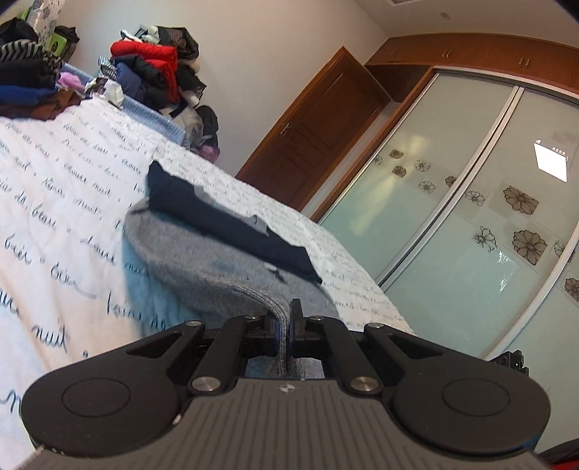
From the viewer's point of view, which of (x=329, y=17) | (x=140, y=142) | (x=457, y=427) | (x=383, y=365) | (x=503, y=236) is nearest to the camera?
(x=457, y=427)

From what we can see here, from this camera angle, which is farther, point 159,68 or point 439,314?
point 159,68

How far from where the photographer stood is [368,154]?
6.136 ft

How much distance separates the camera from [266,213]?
0.823 m

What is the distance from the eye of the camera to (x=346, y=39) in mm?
2292

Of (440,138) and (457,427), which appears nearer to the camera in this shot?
(457,427)

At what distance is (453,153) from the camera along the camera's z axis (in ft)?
4.352

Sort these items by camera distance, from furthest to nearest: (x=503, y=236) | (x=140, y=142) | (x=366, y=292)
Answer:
1. (x=503, y=236)
2. (x=366, y=292)
3. (x=140, y=142)

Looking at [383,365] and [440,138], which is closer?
[383,365]

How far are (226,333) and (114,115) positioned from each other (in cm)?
80.6

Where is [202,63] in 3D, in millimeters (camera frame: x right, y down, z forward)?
(-799, -1694, 2046)

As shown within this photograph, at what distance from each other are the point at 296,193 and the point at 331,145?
0.700 metres

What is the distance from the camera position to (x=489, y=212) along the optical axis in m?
1.050

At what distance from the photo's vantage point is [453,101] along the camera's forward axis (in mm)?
1433

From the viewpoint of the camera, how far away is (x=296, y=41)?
7.163ft

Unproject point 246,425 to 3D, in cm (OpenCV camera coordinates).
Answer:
(-0.8, 3.9, 4.7)

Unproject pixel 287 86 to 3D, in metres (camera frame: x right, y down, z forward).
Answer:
(0.014, -1.609, 2.445)

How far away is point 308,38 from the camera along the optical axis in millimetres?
2198

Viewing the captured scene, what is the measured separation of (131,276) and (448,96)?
84.02 inches

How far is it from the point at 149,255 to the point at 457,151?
1.661 meters

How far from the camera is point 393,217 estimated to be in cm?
150.9

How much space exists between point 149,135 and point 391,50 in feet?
9.240

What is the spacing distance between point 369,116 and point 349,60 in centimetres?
75.1
